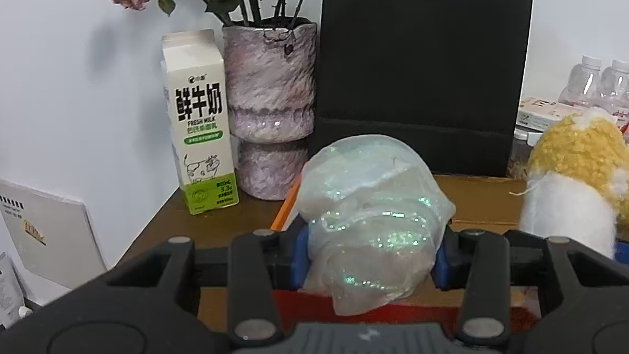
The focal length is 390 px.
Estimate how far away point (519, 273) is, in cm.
9.9
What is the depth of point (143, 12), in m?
0.556
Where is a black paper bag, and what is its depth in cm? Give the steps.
Location: (423, 55)
Opposite edges: (320, 22), (526, 46)
Size in the image = sqrt((526 - 320)^2 + (46 - 22)^2) = 207 px
Real size ≈ 25.0 cm
Depth = focal length * real size / size in the image = 390 * 25.0 / 207 = 47.1 cm
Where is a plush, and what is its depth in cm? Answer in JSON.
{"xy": [594, 185], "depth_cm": 17.0}
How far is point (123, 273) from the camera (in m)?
0.074
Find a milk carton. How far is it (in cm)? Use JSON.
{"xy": [194, 67], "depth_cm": 42.5}
